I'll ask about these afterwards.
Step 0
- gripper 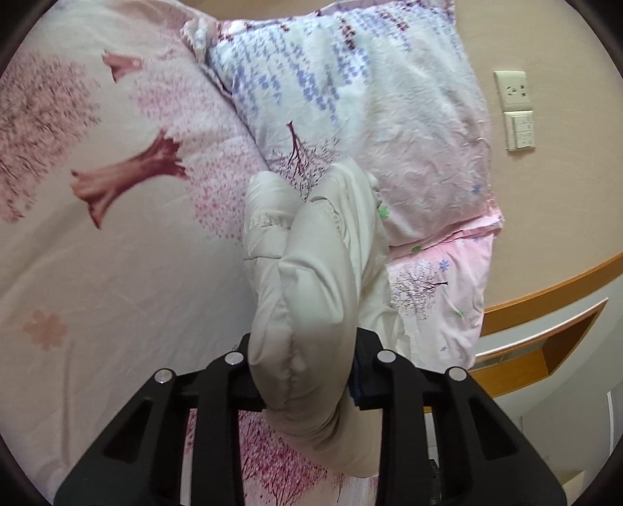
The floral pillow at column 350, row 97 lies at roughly 23.8 centimetres from the camera.
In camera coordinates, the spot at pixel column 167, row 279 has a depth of 14.2 centimetres.
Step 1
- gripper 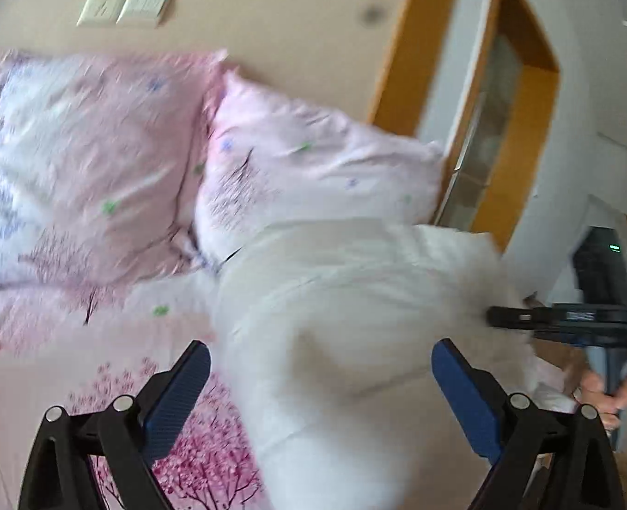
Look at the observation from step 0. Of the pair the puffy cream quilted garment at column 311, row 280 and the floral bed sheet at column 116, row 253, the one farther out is the floral bed sheet.
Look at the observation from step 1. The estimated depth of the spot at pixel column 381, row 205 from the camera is 53.2 centimetres.
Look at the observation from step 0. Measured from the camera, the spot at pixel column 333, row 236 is 10.3 centimetres away.
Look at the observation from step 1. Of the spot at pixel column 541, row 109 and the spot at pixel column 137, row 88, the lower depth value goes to the spot at pixel column 137, row 88.
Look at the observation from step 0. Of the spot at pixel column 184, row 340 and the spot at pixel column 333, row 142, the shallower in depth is the spot at pixel column 184, row 340.
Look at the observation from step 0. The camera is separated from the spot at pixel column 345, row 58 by 21.7 centimetres.
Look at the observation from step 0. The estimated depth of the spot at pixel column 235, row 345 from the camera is 18.6 centimetres.
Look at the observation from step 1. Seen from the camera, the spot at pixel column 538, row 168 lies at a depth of 124.3 centimetres.
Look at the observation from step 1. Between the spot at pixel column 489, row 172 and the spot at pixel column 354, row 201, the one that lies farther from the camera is the spot at pixel column 489, row 172.
